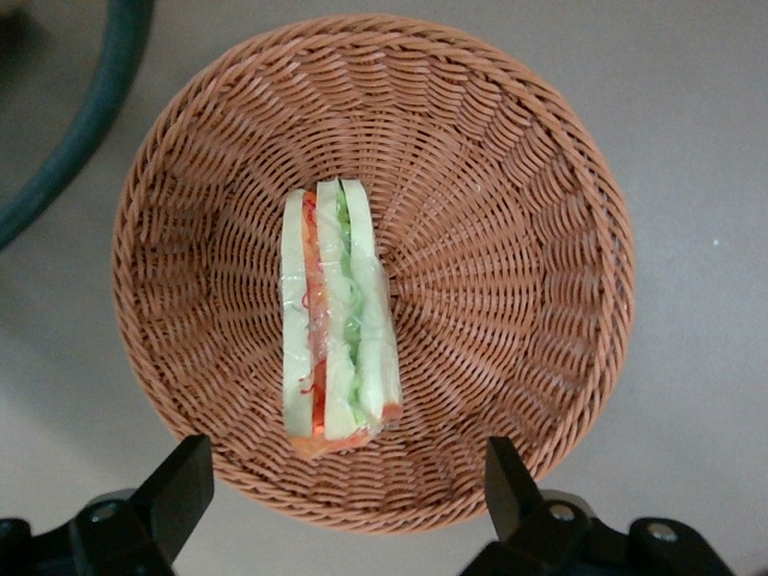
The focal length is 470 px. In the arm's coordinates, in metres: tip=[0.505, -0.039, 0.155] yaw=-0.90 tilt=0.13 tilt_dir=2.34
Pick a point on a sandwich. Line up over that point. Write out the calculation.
Sandwich: at (335, 318)
Spot straight below the gripper: (368, 404)
Offset right in the picture ≈ -0.019 m
Offset up in the picture ≈ 0.031 m
Picture right, in the arm's axes = (cos(yaw), sin(yaw)) = (cos(-0.90), sin(-0.90)) = (0.622, -0.783)
Picture up, in the arm's axes = (-sin(yaw), cos(yaw)) = (0.783, 0.622)
Move = offset right × picture right + offset up × picture up = -0.019 × (0.622, -0.783) + 0.031 × (0.783, 0.622) = (0.012, 0.034) m
Goal = tip + move = (0.505, -0.039) + (0.012, 0.034) = (0.517, -0.005) m
Distance to move = √(0.012² + 0.034²) = 0.036 m
Lined up already (within 0.02 m)? 0.036 ≥ 0.02, so no
